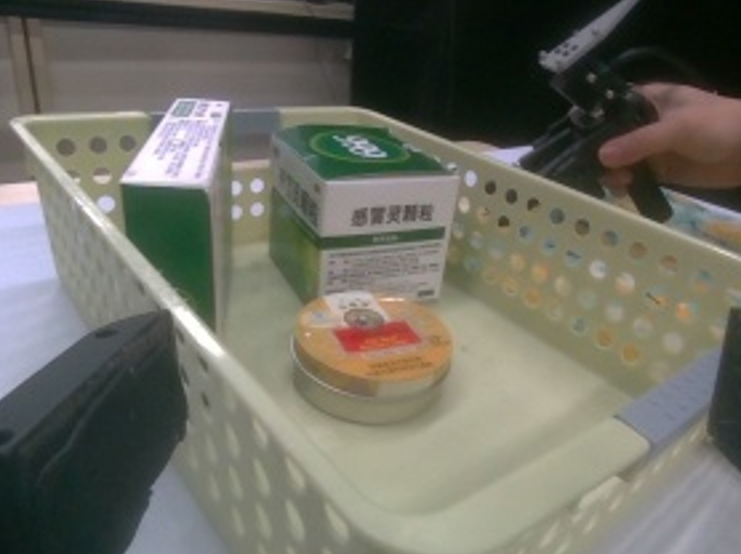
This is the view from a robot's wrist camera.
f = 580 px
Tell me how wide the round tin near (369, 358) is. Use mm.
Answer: 67 millimeters.
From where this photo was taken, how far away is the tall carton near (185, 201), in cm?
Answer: 19.3 centimeters.
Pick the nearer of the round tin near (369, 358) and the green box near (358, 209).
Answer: The round tin.
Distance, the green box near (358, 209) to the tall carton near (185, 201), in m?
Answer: 0.104 meters.
